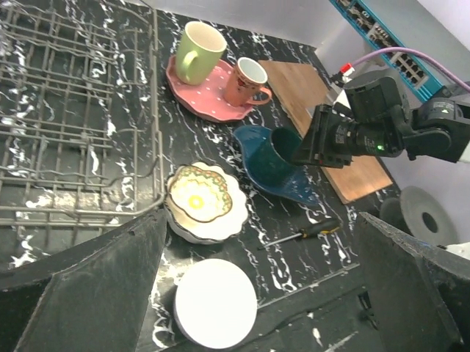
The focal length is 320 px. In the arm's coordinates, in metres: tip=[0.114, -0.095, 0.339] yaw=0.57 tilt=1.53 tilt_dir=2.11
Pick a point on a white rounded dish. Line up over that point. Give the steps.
White rounded dish: at (214, 296)
Where the gripper would land: (116, 335)
Error right in the picture ≈ 0.098 m
Error up in the picture ≈ 0.048 m
Picture right, in the arm's axes = (cos(yaw), sin(yaw)) = (cos(0.57), sin(0.57)) = (0.842, 0.540)
Picture up, in the arm's axes = (-sin(yaw), cos(yaw)) = (-0.540, 0.842)
Move = error right × picture right + error up × picture up = 0.098 × (0.842, 0.540) + 0.048 × (-0.540, 0.842) = (0.057, 0.093) m
Goal = tip + move = (0.114, -0.095) + (0.057, 0.093) = (0.171, -0.002) m
Length of the move = √(0.057² + 0.093²) = 0.109 m
Lined up before the move (within 0.02 m)? 0.109 ≥ 0.02, so no
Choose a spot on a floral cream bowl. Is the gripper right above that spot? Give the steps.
Floral cream bowl: at (205, 199)
Where the gripper would land: (116, 335)
Error right in the picture ≈ 0.082 m
Error up in the picture ≈ 0.208 m
Picture right, in the arm's axes = (cos(yaw), sin(yaw)) = (cos(0.57), sin(0.57)) = (0.842, 0.540)
Picture up, in the arm's axes = (-sin(yaw), cos(yaw)) = (-0.540, 0.842)
Move = error right × picture right + error up × picture up = 0.082 × (0.842, 0.540) + 0.208 × (-0.540, 0.842) = (-0.043, 0.219) m
Goal = tip + move = (0.114, -0.095) + (-0.043, 0.219) = (0.071, 0.124) m
Length of the move = √((-0.043)² + 0.219²) = 0.223 m
Lined up (within 0.02 m)? 0.223 ≥ 0.02, so no
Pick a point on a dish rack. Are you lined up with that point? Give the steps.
Dish rack: at (60, 160)
Where the gripper would land: (116, 335)
Error right in the picture ≈ -0.132 m
Error up in the picture ≈ 0.213 m
Picture right, in the arm's axes = (cos(yaw), sin(yaw)) = (cos(0.57), sin(0.57)) = (0.842, 0.540)
Picture up, in the arm's axes = (-sin(yaw), cos(yaw)) = (-0.540, 0.842)
Move = error right × picture right + error up × picture up = -0.132 × (0.842, 0.540) + 0.213 × (-0.540, 0.842) = (-0.226, 0.108) m
Goal = tip + move = (0.114, -0.095) + (-0.226, 0.108) = (-0.112, 0.013) m
Length of the move = √((-0.226)² + 0.108²) = 0.250 m
Lined up (within 0.02 m)? 0.250 ≥ 0.02, so no
